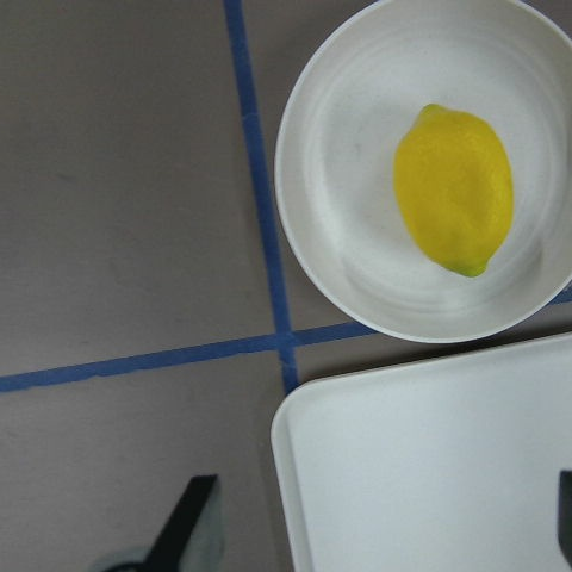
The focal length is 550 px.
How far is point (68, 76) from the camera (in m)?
0.307
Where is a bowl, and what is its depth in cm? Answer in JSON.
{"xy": [487, 58], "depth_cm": 32.6}
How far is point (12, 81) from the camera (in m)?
0.304
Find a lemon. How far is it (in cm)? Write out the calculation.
Position in the image: (453, 178)
Edge pixels: (422, 250), (486, 122)
Size in the image = √((486 − 422)² + (250 − 122)²) = 143 px
True size ≈ 7.3 cm
Distance = focal length × true size ÷ size in the image = 550 × 7.3 ÷ 143 = 28.1 cm
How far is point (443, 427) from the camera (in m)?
0.365
